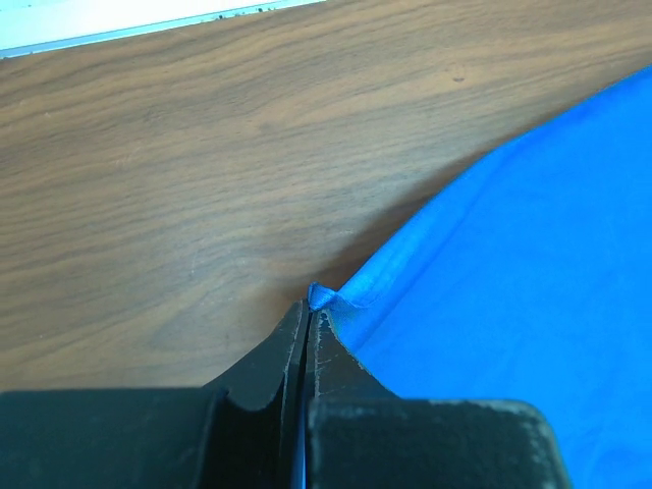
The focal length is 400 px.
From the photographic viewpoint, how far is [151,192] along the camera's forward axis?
0.214 meters

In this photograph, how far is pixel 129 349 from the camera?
0.211 meters

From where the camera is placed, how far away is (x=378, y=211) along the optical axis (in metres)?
0.227

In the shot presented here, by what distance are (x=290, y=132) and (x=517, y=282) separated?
159 millimetres

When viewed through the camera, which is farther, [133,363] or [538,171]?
[538,171]

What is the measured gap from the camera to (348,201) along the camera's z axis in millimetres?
225

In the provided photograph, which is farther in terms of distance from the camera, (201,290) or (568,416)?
(568,416)

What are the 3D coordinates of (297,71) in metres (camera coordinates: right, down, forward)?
(-0.020, -0.099, 0.223)

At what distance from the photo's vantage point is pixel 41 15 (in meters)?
0.209

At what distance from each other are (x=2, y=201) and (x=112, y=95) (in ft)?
0.261

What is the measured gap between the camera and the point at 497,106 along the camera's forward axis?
236mm

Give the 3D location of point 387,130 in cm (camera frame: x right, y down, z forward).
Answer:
(3.2, -6.7, 22.8)

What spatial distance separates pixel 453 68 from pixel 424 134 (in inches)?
1.74

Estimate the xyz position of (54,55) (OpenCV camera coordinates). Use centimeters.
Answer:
(-14.8, -10.3, 20.9)

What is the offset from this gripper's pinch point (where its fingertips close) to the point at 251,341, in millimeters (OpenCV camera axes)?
(-37, 27, 70)

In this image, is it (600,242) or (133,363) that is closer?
(133,363)

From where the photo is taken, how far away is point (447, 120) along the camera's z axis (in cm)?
23.2

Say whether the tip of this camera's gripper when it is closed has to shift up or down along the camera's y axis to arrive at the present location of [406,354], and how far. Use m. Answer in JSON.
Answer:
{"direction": "down", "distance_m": 0.036}

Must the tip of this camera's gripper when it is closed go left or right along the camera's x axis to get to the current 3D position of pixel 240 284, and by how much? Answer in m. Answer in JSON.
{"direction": "left", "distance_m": 0.042}

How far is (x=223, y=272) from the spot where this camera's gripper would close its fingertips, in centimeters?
8.7

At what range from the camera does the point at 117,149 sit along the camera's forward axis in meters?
0.212

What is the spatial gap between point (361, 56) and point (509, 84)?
91 mm

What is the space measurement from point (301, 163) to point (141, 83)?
9.7 centimetres

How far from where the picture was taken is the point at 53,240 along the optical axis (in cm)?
20.8

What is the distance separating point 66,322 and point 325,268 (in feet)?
0.461
